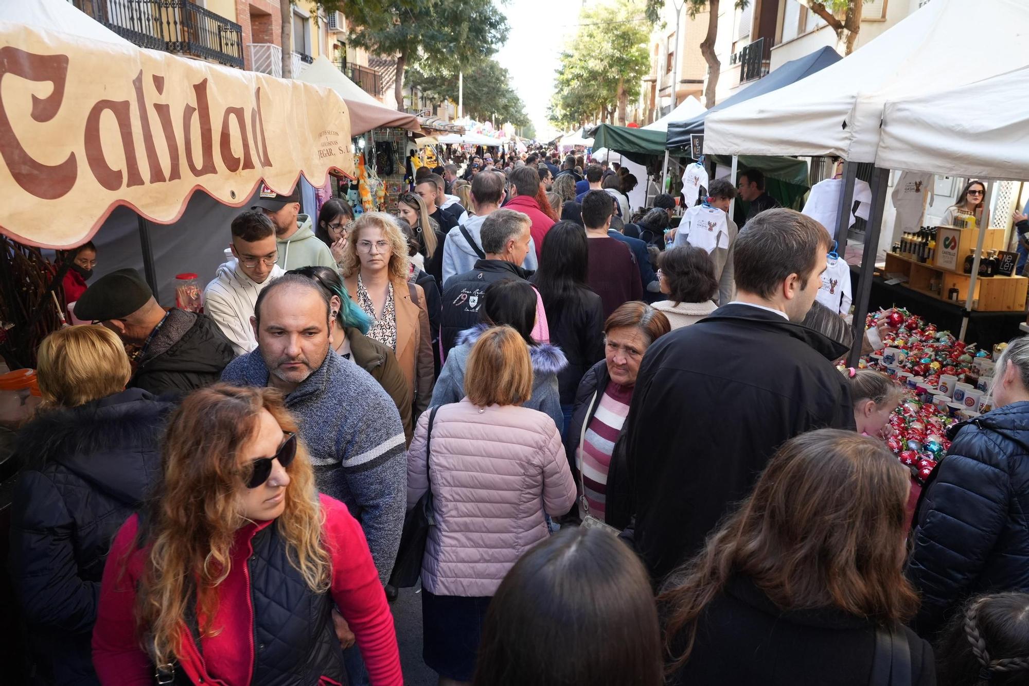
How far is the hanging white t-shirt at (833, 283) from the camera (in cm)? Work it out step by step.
Edges: (844, 259), (830, 309)
Physical span ≈ 32.1 cm
Span in pixels = √((844 − 830)² + (309 − 259)²) = 52 px
Focal length ≈ 670 px
Distance = focal length × physical span ÷ span in pixels = 670 × 32.1 ÷ 52 = 413.6 cm
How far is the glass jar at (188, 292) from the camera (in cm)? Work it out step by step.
Edges: (188, 272), (188, 311)
Physical span ≈ 23.2 cm
Span in pixels = 311 − 272 = 39 px
Distance = focal length × physical span ÷ span in pixels = 670 × 23.2 ÷ 39 = 398.6 cm
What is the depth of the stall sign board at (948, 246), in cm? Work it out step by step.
Edges: (950, 227), (946, 270)
Physical span ≈ 35.5 cm
Span in pixels = √((950 − 946)² + (270 − 227)²) = 43 px
Distance = focal length × physical span ÷ span in pixels = 670 × 35.5 ÷ 43 = 553.1 cm
